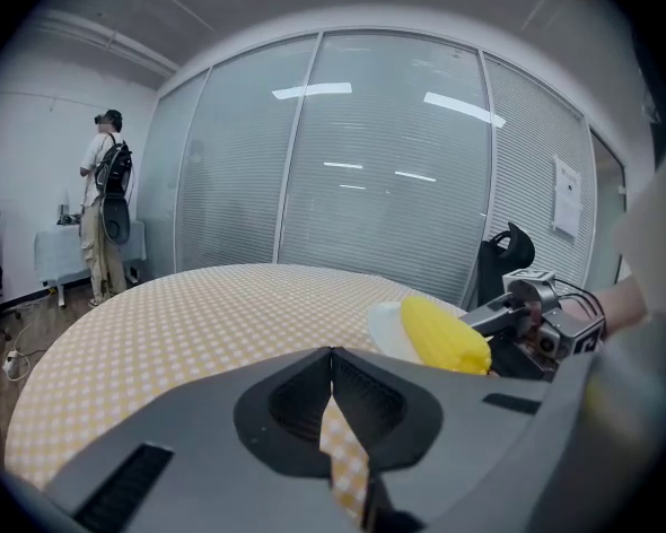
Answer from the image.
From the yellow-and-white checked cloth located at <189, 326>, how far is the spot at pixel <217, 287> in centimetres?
17.5

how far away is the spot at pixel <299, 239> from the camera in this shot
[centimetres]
91.4

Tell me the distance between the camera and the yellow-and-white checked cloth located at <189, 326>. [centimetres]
22.2

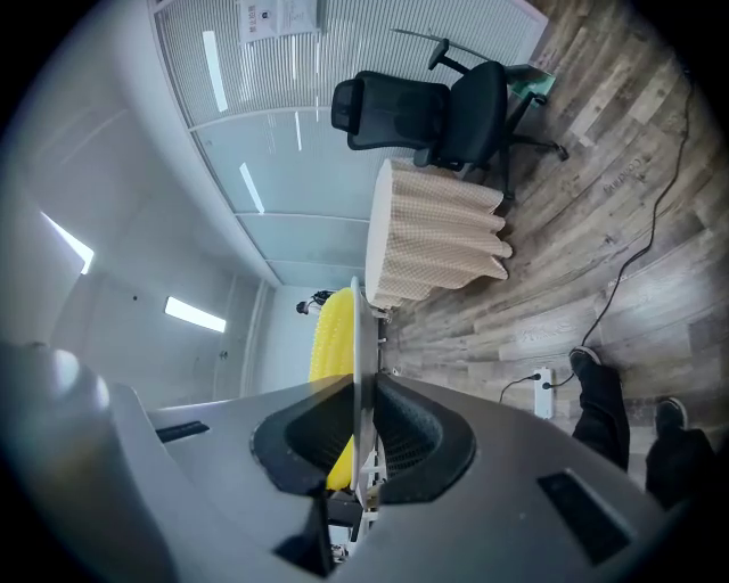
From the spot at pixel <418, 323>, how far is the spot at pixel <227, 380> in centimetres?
349.5

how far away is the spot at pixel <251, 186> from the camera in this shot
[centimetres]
138.8

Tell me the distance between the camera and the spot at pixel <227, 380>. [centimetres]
247.7

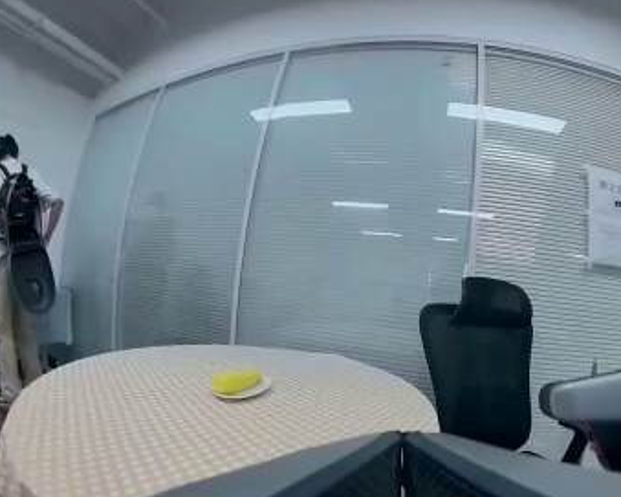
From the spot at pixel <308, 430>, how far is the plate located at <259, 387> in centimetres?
23.5

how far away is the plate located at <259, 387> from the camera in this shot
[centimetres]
64.6

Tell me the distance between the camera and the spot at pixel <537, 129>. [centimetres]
99.3

